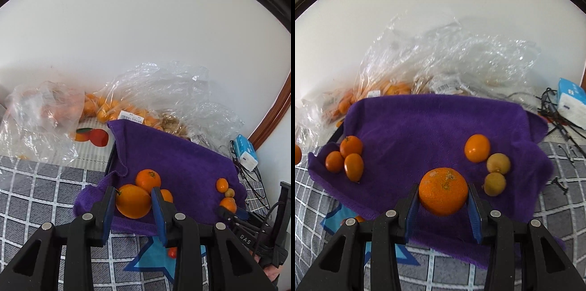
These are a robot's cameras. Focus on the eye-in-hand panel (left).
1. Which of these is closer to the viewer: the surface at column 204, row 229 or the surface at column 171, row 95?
The surface at column 204, row 229
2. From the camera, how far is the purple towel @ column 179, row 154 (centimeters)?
32.2cm
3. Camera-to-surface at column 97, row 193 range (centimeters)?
15.5cm
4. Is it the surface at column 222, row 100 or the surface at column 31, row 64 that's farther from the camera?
The surface at column 222, row 100
